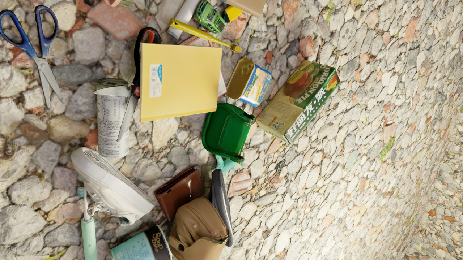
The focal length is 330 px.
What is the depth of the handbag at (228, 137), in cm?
79.9
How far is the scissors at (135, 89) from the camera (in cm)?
62.2
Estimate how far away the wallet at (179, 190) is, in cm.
83.8
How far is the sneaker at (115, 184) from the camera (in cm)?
66.9
